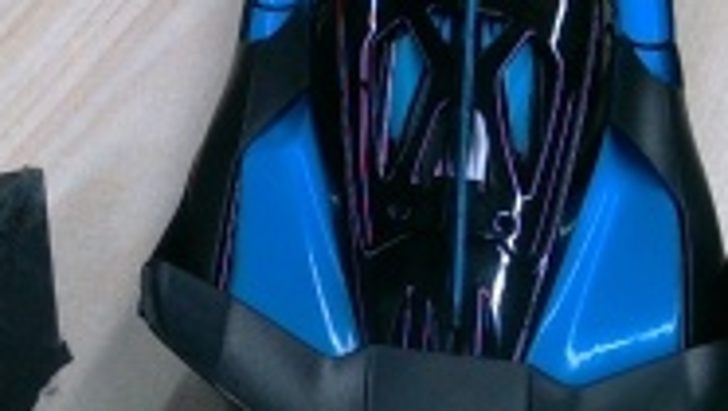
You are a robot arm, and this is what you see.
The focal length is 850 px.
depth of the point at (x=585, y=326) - 9.7 cm.
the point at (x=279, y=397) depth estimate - 8.9 cm.
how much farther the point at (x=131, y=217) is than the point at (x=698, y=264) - 4.4 cm.
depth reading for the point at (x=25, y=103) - 14.2 cm.
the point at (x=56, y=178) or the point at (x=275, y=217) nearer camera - The point at (x=275, y=217).
